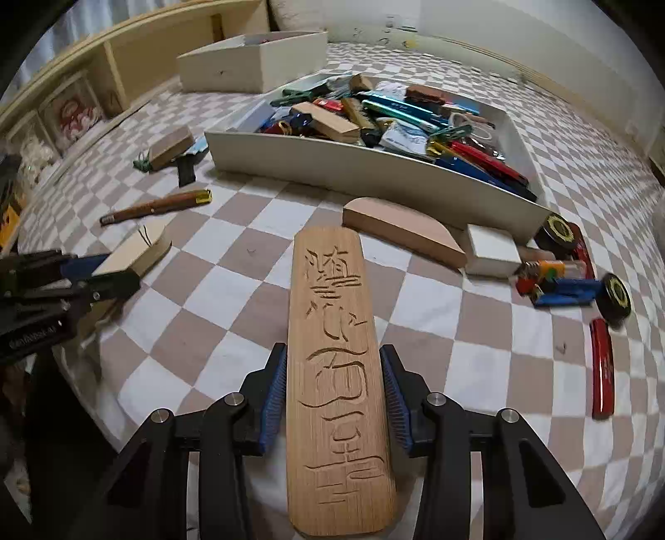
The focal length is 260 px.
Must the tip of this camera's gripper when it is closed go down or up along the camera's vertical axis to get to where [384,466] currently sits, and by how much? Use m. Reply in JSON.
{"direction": "down", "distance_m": 0.025}

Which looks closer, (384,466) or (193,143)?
(384,466)

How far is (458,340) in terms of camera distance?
0.422ft

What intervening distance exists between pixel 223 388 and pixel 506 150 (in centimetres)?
36.3

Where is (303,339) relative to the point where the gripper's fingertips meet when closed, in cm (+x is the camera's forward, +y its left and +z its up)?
(-2.2, 1.5, 1.4)

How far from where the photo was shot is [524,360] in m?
0.12

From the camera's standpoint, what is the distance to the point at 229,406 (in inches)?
2.82

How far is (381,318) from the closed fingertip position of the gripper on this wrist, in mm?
31

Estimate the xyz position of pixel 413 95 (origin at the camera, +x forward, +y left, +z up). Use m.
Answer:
(0.217, -0.087, 0.211)

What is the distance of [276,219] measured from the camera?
183 mm

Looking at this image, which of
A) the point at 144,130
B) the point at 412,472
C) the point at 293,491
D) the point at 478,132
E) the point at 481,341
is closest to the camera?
the point at 293,491

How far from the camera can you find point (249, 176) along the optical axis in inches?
8.70

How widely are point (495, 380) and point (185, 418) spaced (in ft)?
0.48

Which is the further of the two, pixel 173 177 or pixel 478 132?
pixel 173 177

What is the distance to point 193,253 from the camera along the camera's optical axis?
6.52 inches

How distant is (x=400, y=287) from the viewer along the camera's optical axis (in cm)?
14.9

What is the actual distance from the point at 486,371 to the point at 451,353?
0.02m

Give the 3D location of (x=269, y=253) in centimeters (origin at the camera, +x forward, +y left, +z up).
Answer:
(16.5, 4.3, 2.1)

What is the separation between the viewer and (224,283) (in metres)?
0.15

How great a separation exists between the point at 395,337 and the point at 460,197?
0.11 m

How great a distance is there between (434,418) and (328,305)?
2.71 inches

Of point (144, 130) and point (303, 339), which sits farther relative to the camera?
point (144, 130)

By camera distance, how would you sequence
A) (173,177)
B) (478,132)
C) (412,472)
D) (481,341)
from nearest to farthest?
1. (412,472)
2. (481,341)
3. (478,132)
4. (173,177)

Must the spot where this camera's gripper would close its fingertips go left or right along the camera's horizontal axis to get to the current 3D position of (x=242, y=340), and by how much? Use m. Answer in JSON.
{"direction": "left", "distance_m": 0.050}

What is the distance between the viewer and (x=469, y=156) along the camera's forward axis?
0.18 meters

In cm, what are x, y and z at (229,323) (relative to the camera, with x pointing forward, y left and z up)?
(13.4, 5.9, -2.1)

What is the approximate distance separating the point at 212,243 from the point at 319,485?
16.6cm
